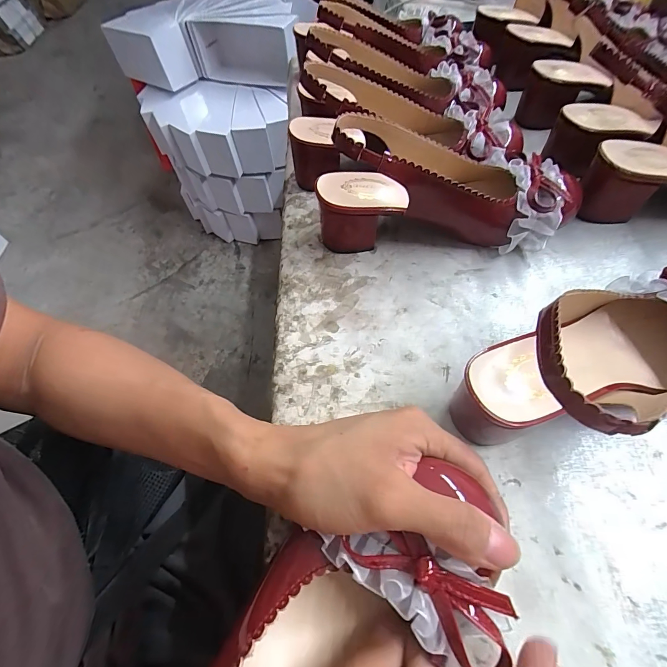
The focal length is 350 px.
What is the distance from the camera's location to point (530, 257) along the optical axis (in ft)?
1.076

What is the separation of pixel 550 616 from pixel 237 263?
128.9cm

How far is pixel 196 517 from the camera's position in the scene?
340 mm

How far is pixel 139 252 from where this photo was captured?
1.340m

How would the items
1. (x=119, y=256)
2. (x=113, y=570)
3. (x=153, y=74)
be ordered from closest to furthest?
(x=113, y=570) < (x=153, y=74) < (x=119, y=256)

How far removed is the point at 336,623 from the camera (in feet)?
0.606

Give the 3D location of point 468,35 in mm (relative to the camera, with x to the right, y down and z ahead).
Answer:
(170, -375, 445)

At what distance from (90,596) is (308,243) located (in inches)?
13.28

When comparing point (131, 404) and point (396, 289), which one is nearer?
point (131, 404)

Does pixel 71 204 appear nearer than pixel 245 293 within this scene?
No

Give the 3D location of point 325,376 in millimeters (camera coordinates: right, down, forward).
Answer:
(-6, 34, 277)

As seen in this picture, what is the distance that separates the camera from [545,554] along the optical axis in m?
0.210

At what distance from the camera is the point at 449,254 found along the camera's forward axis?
332 millimetres

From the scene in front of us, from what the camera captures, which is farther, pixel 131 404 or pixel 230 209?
pixel 230 209

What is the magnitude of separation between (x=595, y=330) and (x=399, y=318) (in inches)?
5.73

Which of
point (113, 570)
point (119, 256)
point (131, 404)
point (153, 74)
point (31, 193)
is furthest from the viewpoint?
point (31, 193)

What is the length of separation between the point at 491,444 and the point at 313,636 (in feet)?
0.508

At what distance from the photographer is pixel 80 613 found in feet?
0.835

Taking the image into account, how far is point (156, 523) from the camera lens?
12.99 inches

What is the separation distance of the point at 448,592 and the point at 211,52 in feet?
4.624

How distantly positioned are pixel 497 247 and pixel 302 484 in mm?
276

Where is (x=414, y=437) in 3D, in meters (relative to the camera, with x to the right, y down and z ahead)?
(0.041, 0.053, 0.179)

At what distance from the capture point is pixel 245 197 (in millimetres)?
1185
